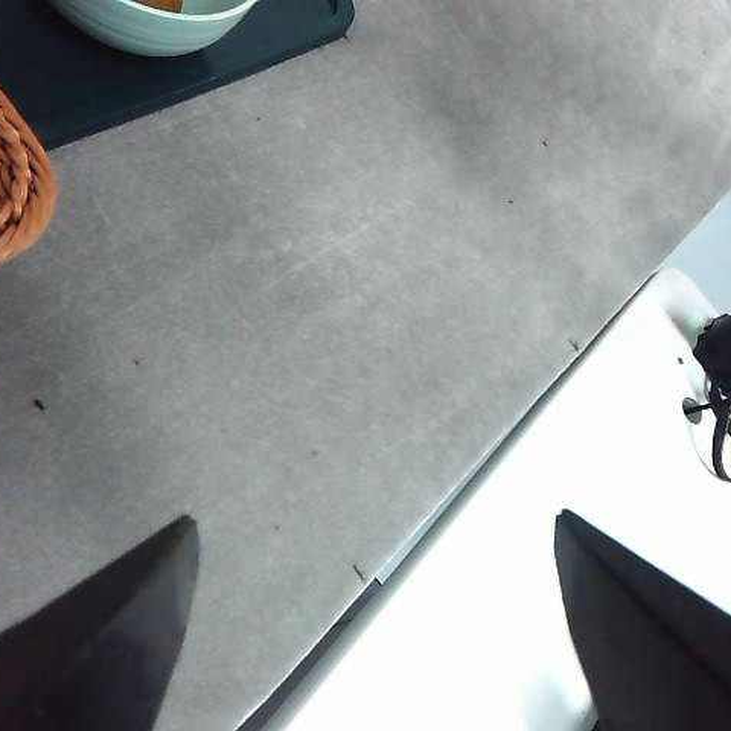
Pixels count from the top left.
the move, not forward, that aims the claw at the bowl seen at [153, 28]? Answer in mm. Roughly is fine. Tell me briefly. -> 101 millimetres left and 104 millimetres up in the tool frame.
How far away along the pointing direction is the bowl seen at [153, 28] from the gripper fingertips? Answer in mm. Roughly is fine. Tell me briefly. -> Estimated 238 millimetres.
